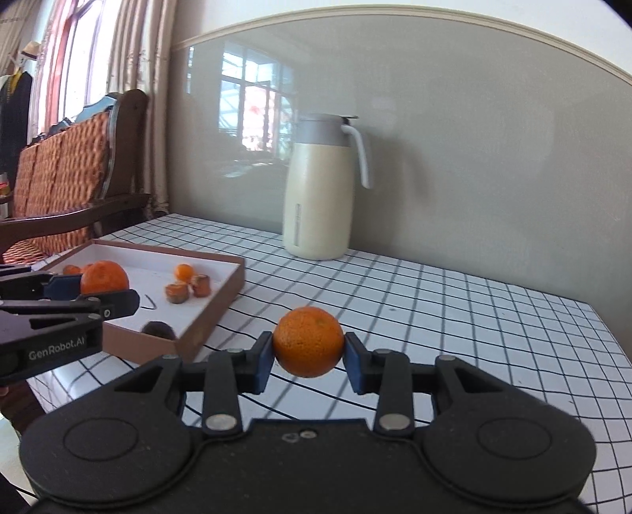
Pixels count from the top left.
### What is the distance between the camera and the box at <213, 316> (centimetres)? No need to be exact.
34

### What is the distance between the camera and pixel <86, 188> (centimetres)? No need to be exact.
71

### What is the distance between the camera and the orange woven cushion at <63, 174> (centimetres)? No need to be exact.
80

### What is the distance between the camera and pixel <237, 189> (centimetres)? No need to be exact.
76

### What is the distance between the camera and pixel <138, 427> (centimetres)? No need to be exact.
5

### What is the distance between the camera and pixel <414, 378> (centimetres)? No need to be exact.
9

